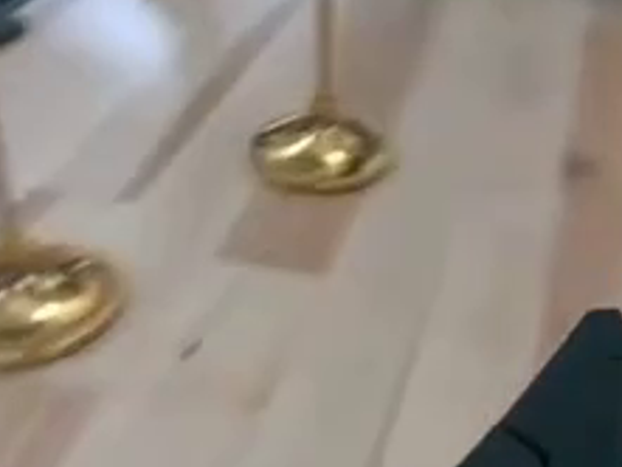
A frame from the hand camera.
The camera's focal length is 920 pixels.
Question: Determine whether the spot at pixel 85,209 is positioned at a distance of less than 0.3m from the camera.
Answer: No.

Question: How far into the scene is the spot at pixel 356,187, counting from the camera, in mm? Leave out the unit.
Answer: 424

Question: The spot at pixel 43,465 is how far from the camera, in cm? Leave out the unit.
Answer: 30.8

